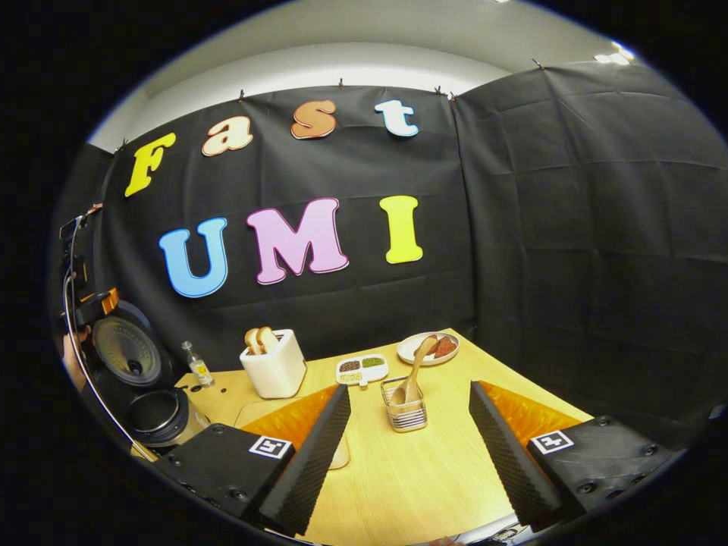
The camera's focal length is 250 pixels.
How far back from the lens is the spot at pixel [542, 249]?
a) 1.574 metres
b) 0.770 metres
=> b)
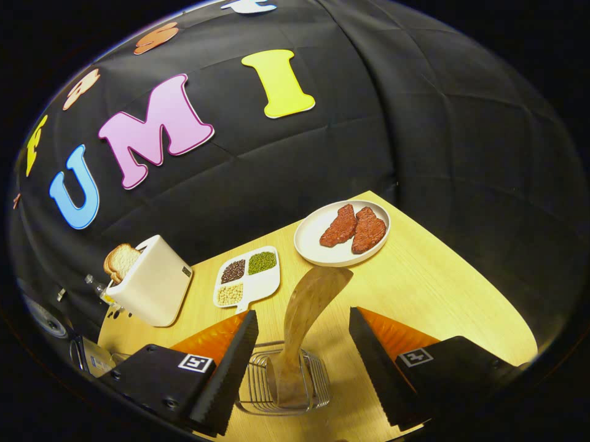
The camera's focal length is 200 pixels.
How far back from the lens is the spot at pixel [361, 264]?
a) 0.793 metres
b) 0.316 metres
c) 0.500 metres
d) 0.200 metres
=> b)
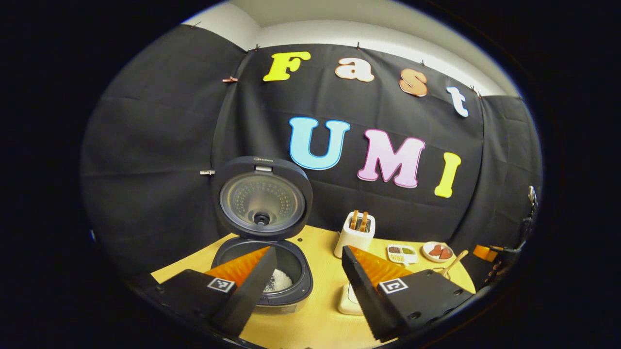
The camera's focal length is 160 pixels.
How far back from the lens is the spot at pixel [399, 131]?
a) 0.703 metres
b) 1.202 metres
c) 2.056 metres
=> a)
